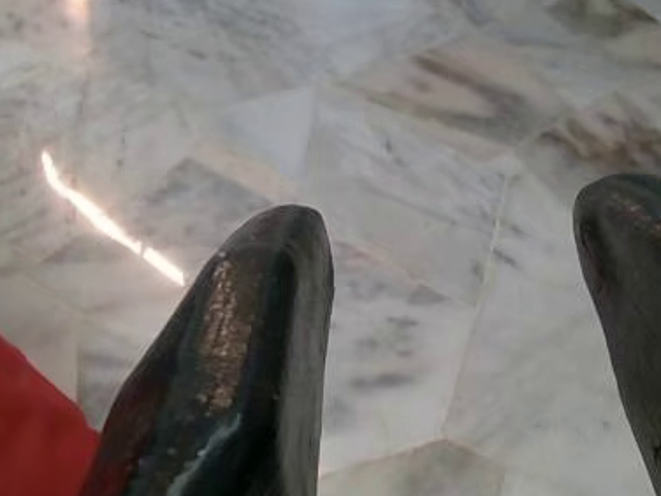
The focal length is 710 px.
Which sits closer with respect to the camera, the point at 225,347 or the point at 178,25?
the point at 225,347

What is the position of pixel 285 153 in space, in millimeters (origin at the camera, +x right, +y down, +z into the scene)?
(-71, -153, 1166)

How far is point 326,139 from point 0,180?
49.4 cm

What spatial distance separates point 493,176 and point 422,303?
335 millimetres

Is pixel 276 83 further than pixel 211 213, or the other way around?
pixel 276 83

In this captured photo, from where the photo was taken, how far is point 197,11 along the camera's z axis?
1441 mm

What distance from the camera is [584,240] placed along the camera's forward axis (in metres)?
0.098

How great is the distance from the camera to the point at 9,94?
1178mm

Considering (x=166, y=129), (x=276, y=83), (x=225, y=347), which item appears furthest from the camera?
(x=276, y=83)

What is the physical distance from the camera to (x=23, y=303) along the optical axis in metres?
0.904

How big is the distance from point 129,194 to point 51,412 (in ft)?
1.654

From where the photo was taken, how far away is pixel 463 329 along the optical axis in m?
0.957

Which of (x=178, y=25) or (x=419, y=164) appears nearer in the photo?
(x=419, y=164)

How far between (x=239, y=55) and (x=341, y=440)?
806 mm

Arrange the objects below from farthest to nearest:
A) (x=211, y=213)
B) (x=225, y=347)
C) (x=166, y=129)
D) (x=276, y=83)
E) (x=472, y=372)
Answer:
(x=276, y=83) > (x=166, y=129) > (x=211, y=213) > (x=472, y=372) > (x=225, y=347)

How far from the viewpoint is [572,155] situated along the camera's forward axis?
127.7 centimetres

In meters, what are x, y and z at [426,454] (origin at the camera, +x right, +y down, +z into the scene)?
(0.113, 0.243, 0.824)

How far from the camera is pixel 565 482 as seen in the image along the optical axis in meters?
0.818

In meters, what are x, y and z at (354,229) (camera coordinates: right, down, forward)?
(0.037, -0.027, 1.063)

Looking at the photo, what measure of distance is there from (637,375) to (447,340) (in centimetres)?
87.7

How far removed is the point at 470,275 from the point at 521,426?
248 millimetres

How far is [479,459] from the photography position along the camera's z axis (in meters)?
0.826

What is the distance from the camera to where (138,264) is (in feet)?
3.174
